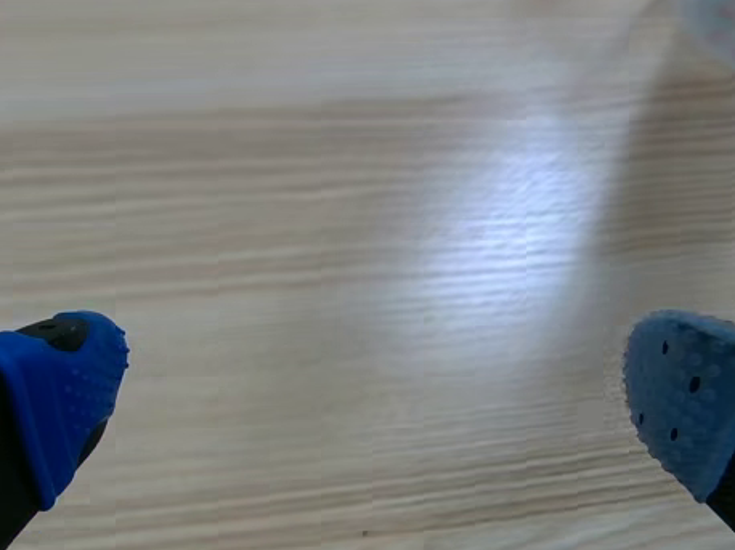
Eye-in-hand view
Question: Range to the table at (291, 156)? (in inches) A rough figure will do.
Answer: 10 inches

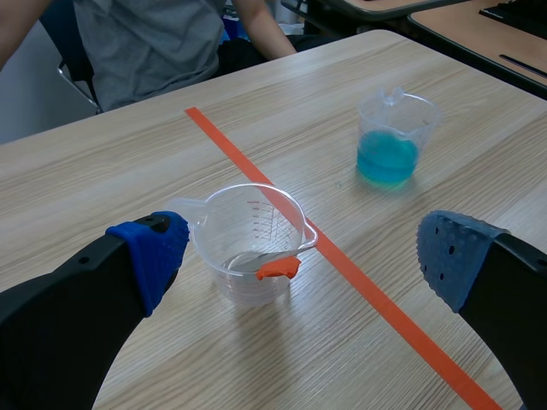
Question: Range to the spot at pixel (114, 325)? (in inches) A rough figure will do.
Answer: 3 inches

